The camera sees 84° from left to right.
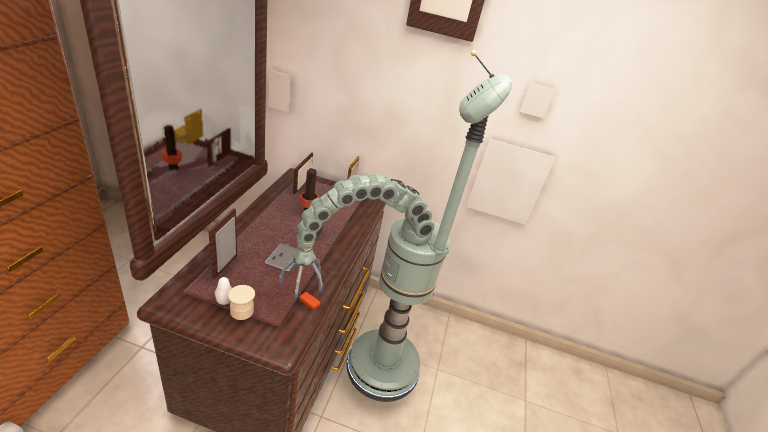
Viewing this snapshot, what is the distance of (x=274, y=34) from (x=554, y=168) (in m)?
1.892

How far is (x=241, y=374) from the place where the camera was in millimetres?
1936

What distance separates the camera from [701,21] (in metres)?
2.023

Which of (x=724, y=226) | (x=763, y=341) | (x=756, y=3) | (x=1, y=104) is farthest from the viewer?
(x=763, y=341)

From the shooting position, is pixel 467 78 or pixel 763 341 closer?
pixel 467 78

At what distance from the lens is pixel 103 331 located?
8.356 ft

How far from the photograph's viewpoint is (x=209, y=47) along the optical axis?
197.9 centimetres

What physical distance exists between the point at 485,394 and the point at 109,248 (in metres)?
2.447

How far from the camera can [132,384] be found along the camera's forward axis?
2.462 m

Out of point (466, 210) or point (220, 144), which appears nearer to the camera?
point (220, 144)

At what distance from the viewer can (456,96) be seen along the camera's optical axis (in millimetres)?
2522

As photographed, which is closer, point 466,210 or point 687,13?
point 687,13

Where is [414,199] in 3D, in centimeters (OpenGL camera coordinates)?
(13.2, 7.1, -185.0)

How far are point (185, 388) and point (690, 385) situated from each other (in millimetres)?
3334

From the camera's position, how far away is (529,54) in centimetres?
229.9

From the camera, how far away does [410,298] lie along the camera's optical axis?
2108mm

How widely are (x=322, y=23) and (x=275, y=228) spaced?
1.231m

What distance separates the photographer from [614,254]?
276.6 cm

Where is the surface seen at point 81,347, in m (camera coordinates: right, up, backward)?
(-1.702, -0.740, -2.412)

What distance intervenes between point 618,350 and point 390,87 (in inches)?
98.68

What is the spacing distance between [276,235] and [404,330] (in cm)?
89.0

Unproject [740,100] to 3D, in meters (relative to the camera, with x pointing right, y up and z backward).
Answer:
(1.782, 0.577, -2.143)

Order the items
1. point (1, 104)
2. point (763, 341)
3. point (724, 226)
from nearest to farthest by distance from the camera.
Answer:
point (1, 104)
point (724, 226)
point (763, 341)
